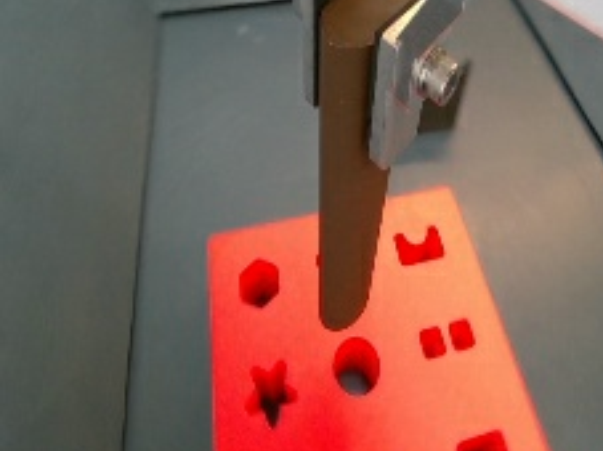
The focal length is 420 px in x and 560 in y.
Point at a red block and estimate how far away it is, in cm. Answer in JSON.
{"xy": [519, 383], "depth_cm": 30.9}
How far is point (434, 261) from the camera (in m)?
0.358
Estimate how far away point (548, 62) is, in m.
0.567
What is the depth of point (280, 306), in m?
0.334
